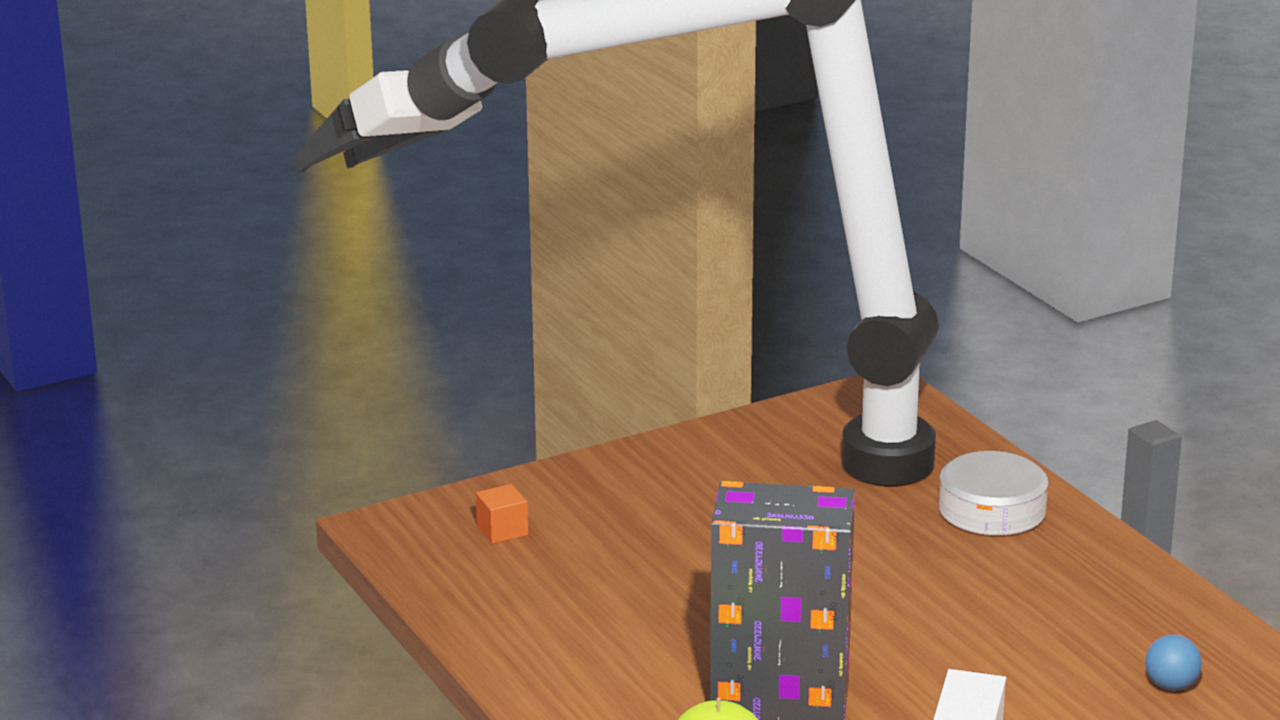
Operator: Camera-to-block near x=501, y=513 range?
Robot: Estimated at 7.0 feet.
Operator: which is deeper the spot at pixel x=1159, y=269 or the ball near x=1173, y=662
Robot: Farther: the spot at pixel x=1159, y=269
Operator: What is the distance between the camera and the box near x=782, y=599?
Robot: Somewhere near 6.1 feet.
Operator: Tell me how far into the scene the spot at pixel x=443, y=290 sits, measured from the camera.
Robot: Close to 14.4 feet.
Operator: Depth estimate for the can near x=993, y=493, please.
Robot: 7.0 feet, roughly.
Operator: Based on this photo, what's the distance between the spot at pixel x=443, y=290 and the block near x=501, y=513?
Robot: Best guess: 7.5 feet.
Operator: Camera-wise, the spot at pixel x=473, y=393 or the spot at pixel x=651, y=617, which is closer?
Robot: The spot at pixel x=651, y=617 is closest.
